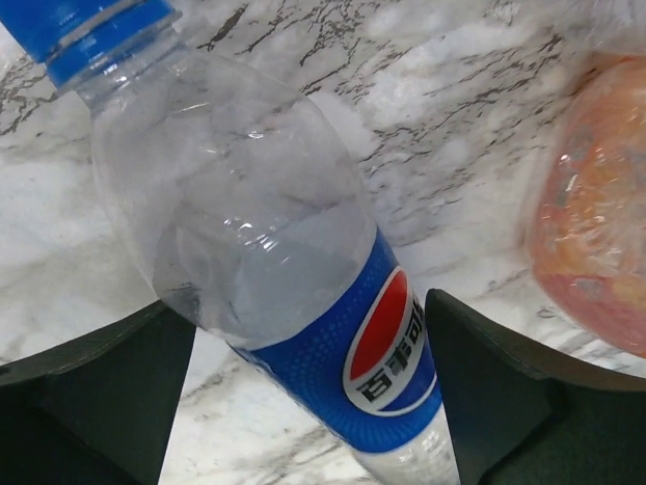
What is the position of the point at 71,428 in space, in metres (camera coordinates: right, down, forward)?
(-0.047, 0.035, 0.076)

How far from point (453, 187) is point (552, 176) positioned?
4.1 centimetres

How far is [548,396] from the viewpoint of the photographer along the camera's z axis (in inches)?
2.60

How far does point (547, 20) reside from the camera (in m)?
0.130

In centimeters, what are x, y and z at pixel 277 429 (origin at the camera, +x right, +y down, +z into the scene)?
(-2.5, 10.3, 22.2)

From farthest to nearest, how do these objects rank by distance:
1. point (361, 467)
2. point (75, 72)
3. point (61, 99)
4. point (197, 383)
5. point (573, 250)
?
point (361, 467), point (197, 383), point (573, 250), point (61, 99), point (75, 72)

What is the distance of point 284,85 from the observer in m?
0.126

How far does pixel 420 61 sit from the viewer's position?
0.427 ft

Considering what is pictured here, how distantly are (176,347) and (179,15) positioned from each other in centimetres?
9.5

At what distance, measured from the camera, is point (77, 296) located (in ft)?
0.501

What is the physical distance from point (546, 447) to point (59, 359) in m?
0.094

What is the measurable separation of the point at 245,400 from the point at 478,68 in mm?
178

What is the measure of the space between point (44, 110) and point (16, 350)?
0.329ft

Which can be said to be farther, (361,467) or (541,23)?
(361,467)

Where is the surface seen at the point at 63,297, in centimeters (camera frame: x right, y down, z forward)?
(-9.6, 2.0, 15.1)

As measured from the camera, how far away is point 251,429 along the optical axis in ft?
0.715

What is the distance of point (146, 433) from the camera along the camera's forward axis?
0.350 ft

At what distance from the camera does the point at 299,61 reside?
12.3 cm

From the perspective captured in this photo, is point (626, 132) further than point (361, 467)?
No

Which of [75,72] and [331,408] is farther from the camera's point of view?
[331,408]

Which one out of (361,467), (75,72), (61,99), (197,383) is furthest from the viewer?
(361,467)

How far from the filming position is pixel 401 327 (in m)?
0.124
